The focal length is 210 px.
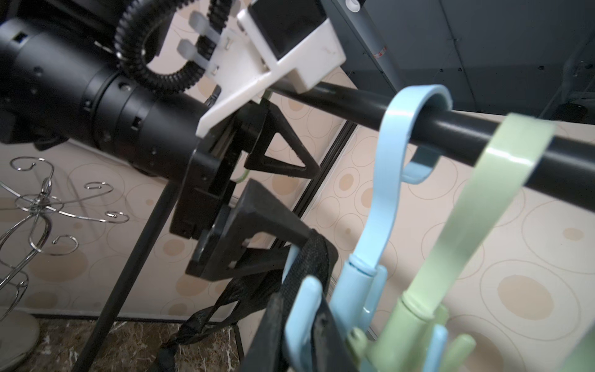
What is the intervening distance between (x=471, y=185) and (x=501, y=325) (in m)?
0.435

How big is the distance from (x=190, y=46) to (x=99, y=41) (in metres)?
0.057

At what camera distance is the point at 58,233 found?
500 millimetres

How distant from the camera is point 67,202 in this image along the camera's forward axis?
0.438 m

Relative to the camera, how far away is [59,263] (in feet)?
1.718

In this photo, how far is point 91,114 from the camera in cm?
11.2

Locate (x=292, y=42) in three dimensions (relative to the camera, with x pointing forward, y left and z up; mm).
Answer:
(101, 2, 65)

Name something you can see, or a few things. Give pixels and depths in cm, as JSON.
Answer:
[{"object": "blue hook", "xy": [391, 135], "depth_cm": 7.0}]

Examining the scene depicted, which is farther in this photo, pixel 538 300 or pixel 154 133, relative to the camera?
pixel 538 300

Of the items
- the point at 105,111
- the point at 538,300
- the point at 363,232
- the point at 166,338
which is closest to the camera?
the point at 363,232

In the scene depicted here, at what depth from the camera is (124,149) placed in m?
0.122

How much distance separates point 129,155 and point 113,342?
0.683 metres

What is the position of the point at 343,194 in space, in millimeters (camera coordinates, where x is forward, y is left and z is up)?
(672, -153, -30)

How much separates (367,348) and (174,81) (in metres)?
0.154

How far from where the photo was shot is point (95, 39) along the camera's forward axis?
0.116m

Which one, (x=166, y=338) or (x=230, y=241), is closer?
(x=230, y=241)

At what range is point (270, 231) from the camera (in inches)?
4.21

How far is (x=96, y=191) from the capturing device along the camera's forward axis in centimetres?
50.0
